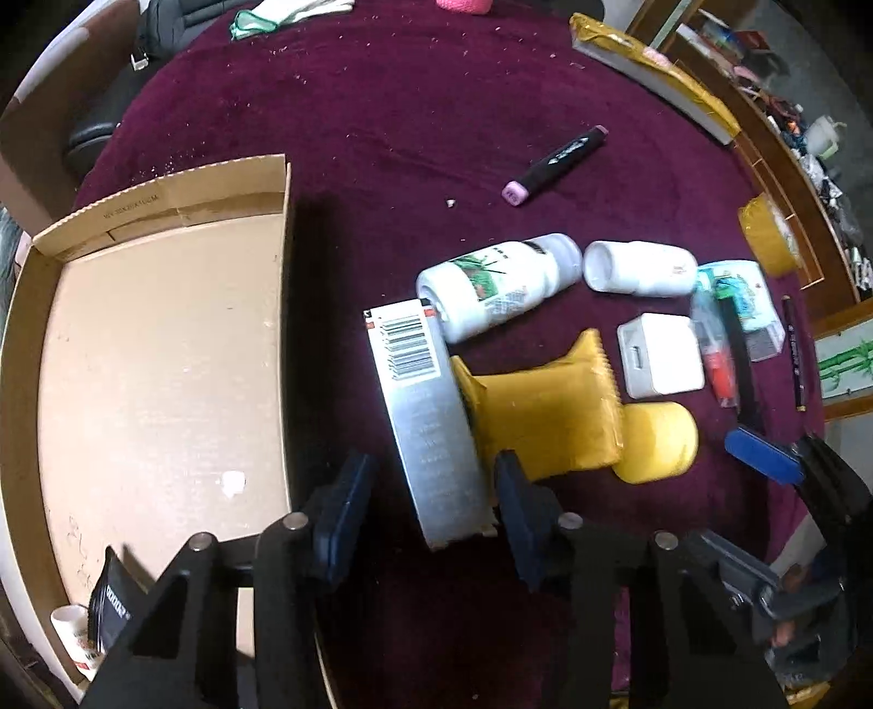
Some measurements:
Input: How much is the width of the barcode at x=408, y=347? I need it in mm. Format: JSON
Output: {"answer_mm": 17}
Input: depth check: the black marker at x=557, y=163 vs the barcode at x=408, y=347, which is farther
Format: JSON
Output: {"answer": "black marker"}
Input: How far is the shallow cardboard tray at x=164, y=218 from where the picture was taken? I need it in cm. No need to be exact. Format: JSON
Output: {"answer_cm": 13}
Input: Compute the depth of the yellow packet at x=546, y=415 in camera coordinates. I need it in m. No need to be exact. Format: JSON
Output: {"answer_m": 0.13}
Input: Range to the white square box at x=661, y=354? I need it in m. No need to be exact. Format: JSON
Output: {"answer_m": 0.16}
